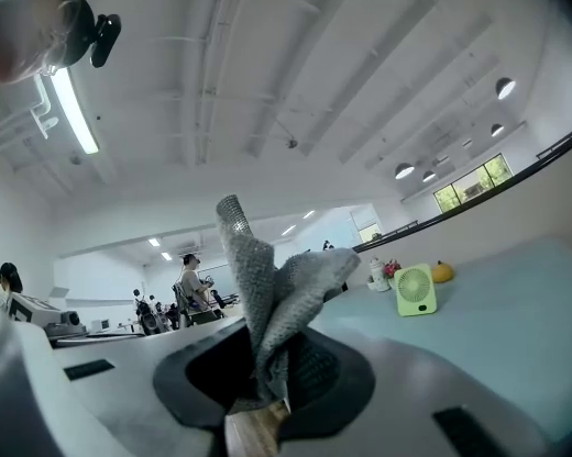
Of the pair pixel (193, 148) and the fan seen at (414, 290), the one farther out is pixel (193, 148).
The image puts pixel (315, 209) at a depth of 3.74 meters.
Seen from the camera, pixel (177, 155) lies at a depth of 2.46 meters.
Pixel (253, 141) has a depth from the camera of 3.06 meters.
